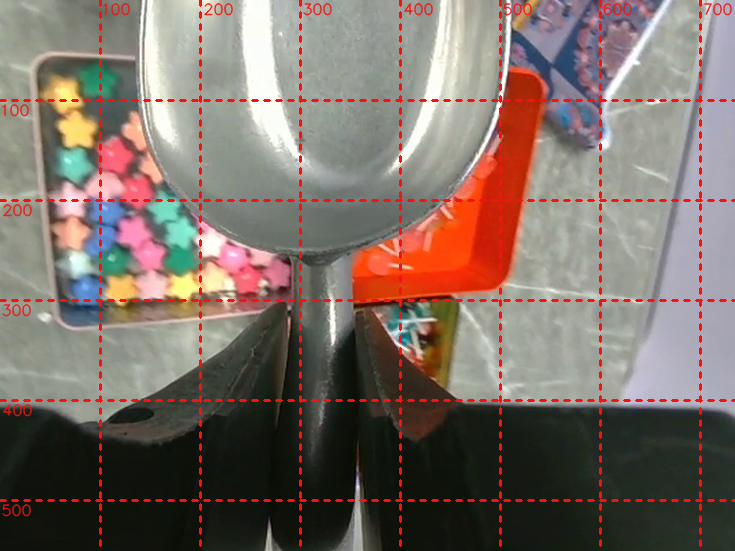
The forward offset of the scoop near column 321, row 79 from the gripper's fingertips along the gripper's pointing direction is 0.033 metres.
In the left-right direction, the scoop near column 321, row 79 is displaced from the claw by 0.001 metres to the right.
